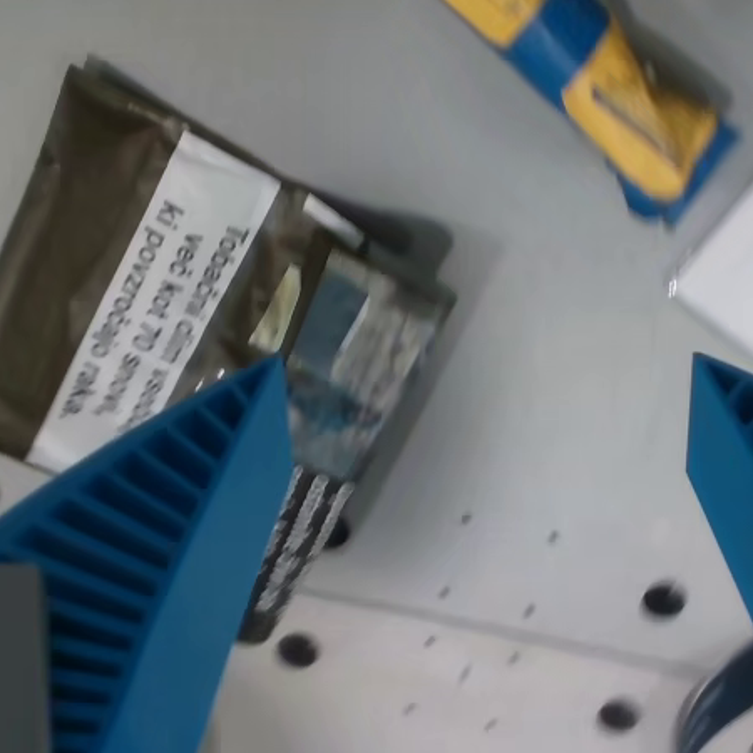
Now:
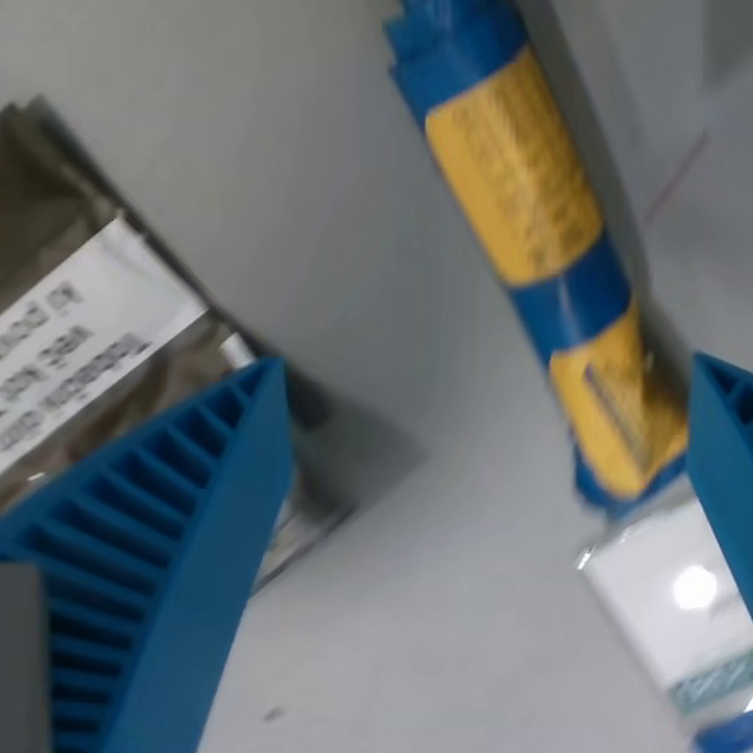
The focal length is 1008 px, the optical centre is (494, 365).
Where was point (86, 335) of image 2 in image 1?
[197, 240]
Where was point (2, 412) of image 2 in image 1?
[160, 330]
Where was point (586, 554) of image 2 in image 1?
[673, 283]
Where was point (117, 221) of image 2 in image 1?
[186, 134]
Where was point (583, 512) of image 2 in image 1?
[654, 244]
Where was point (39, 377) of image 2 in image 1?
[176, 289]
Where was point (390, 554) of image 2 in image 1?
[506, 342]
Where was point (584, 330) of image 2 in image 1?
[576, 57]
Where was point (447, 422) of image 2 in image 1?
[508, 206]
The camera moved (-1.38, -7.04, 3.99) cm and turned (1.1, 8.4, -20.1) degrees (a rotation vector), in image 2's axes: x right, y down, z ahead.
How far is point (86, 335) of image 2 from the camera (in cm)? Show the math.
In image 1: (197, 240)
Lens distortion: small
With the camera's turn undone = (197, 240) rotated by (-1.1, -8.4, 20.1) degrees = (95, 128)
Disparity in y = 128 - 335 = -207 px
Pixels from centre = 128 - 365 = -237 px
Depth = (focal length * move down - pixels from centre * move ahead) / disparity = (1008 * (-7.04) - (-237) * 3.99) / (-207) = (-7096.32 - (-945.63)) / (-207) = -6150.69 / (-207) = 29.7 cm
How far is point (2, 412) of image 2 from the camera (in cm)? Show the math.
In image 1: (160, 330)
Lens distortion: small
With the camera's turn undone = (160, 330) rotated by (-1.1, -8.4, 20.1) degrees = (22, 201)
Disparity in y = 201 - 412 = -211 px
Pixels from centre = 201 - 365 = -164 px
Depth = (focal length * move down - pixels from centre * move ahead) / disparity = (1008 * (-7.04) - (-164) * 3.99) / (-211) = (-7096.32 - (-654.36)) / (-211) = -6441.96 / (-211) = 30.5 cm
